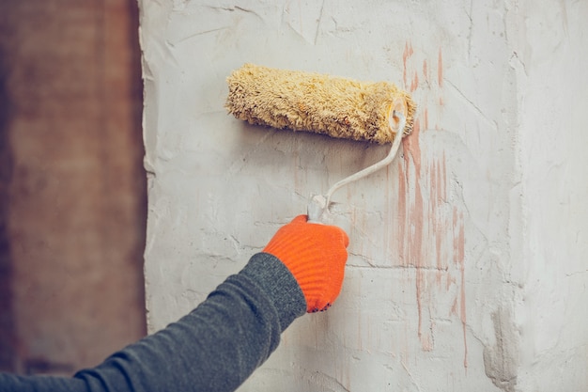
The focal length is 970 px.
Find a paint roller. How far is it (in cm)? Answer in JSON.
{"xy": [323, 113], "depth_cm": 116.8}
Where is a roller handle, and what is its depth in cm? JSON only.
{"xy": [324, 200], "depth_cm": 117.5}
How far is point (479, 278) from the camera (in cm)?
117.3
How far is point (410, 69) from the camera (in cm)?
119.7
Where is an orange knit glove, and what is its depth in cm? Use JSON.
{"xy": [313, 258], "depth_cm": 112.7}
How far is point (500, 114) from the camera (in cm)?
115.4
